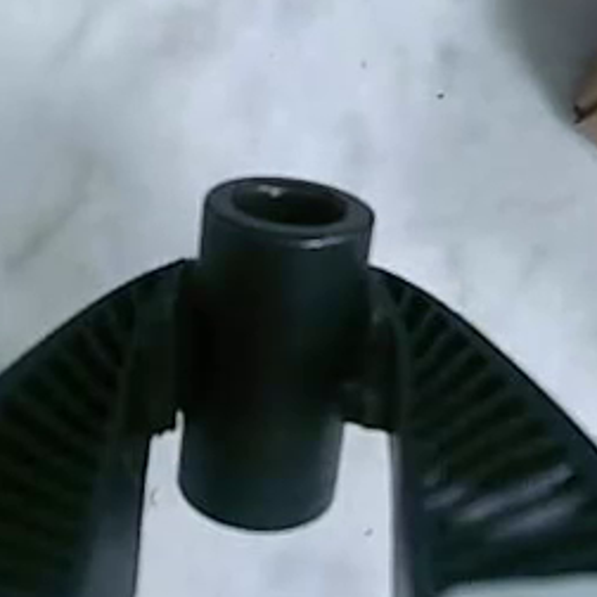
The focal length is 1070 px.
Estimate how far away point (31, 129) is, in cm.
15.9
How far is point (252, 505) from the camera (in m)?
0.121
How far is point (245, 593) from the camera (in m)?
0.147
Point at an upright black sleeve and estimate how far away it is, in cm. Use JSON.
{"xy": [280, 342], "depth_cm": 11.5}
